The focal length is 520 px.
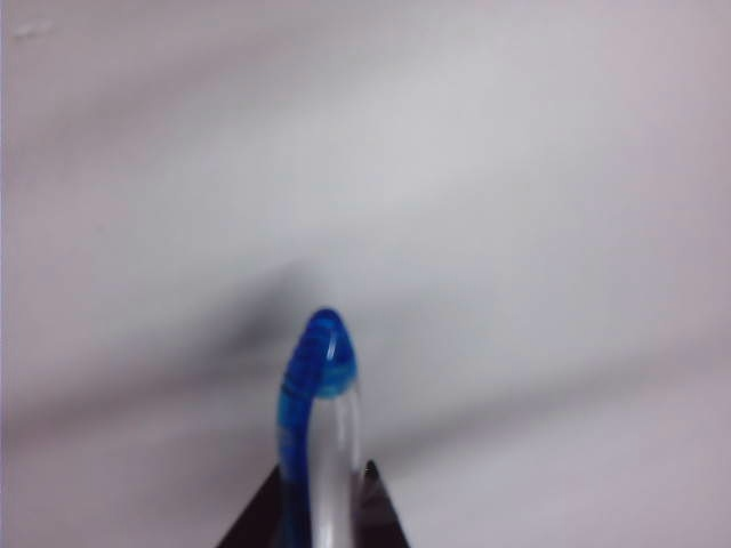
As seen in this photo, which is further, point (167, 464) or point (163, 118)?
point (167, 464)

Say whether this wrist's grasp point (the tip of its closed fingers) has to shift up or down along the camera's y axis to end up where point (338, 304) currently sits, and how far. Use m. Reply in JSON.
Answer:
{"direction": "up", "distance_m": 0.032}

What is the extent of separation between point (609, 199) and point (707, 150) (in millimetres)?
22

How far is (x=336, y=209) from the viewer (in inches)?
3.90

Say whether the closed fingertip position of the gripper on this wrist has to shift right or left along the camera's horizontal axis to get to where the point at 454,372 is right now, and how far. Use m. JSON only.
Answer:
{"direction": "right", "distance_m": 0.027}

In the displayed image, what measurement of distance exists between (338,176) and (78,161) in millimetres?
44

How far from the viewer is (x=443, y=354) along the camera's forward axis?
0.116 m

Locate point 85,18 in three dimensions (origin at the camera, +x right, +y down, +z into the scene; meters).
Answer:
(-0.045, -0.040, 0.080)

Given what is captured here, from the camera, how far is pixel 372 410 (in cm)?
11.9

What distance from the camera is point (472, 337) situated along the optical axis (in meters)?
0.115

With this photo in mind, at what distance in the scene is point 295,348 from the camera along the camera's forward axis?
0.360ft

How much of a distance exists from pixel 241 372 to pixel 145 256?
31mm

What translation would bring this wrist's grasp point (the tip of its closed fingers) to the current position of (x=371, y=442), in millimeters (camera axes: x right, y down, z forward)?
(8, 2, 28)

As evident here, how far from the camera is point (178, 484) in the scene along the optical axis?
0.119m

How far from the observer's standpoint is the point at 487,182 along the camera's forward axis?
0.101 metres

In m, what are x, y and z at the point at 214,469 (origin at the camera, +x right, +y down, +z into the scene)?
(-0.037, 0.044, 0.119)

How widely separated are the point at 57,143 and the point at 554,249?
0.095 m

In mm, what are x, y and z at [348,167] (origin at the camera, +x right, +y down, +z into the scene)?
(-5, -20, 96)

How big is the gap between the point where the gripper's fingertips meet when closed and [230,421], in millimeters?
31

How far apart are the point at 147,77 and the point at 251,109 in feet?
0.055

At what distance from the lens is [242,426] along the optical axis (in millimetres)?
116

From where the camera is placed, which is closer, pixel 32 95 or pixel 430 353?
pixel 32 95

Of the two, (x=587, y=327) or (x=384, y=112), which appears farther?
(x=587, y=327)

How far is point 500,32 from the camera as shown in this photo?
91 mm

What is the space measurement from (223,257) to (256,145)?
22 millimetres
